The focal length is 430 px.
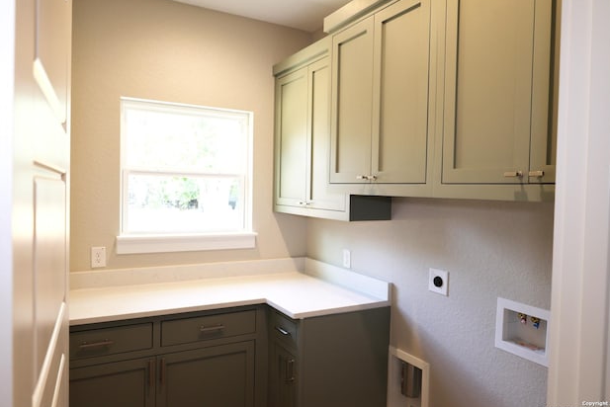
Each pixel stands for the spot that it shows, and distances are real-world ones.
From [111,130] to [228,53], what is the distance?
897 millimetres

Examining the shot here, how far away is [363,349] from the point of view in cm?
226

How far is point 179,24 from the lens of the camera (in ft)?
8.67

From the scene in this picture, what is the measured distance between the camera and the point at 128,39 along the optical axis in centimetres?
251

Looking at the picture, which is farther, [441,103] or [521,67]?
[441,103]

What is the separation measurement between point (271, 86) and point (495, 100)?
187cm

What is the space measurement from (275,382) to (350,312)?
602 millimetres

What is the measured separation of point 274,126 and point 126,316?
5.11ft

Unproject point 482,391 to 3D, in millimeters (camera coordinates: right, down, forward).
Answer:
(746, 789, 1787)

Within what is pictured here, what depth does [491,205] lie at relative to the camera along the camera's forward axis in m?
1.75

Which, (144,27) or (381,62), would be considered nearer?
(381,62)

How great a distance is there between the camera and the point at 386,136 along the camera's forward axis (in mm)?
1869

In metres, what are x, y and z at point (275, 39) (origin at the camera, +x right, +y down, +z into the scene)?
(-0.21, -1.14, 2.96)

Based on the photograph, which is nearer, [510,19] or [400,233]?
[510,19]

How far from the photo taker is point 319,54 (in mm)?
2399

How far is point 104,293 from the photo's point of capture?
2393 mm

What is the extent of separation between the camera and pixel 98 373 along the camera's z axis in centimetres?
202

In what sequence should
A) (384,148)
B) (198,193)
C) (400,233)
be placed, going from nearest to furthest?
(384,148) < (400,233) < (198,193)

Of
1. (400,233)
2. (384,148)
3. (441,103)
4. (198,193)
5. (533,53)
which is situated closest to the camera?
(533,53)

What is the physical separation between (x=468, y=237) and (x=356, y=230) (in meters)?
0.86

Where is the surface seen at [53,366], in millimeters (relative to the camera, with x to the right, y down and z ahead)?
(-541, 350, 924)

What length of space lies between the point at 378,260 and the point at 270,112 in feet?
4.21

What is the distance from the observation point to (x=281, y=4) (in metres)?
2.63
